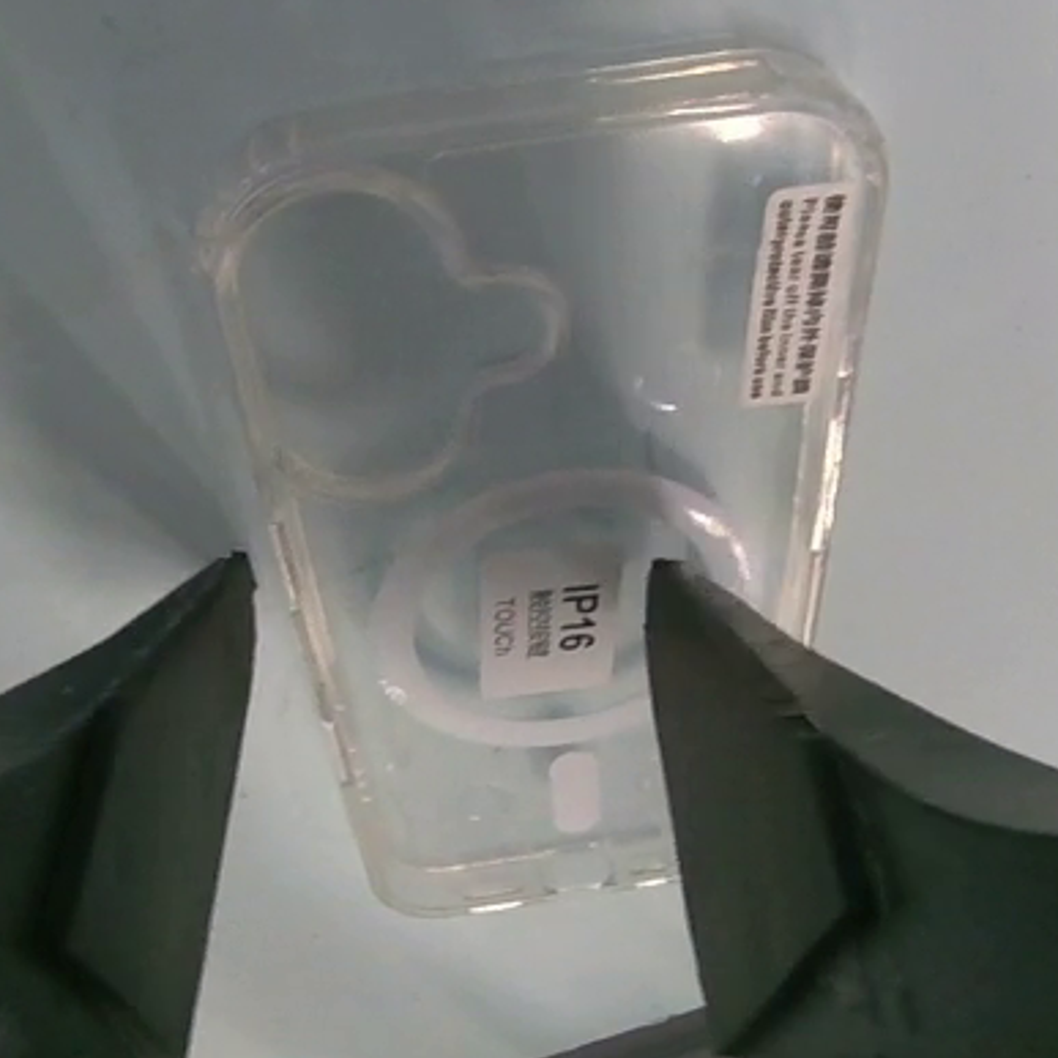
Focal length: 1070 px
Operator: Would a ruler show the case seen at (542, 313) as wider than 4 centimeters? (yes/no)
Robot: Yes.
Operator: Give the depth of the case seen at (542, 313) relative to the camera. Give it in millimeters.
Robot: Estimated at 131 millimeters.
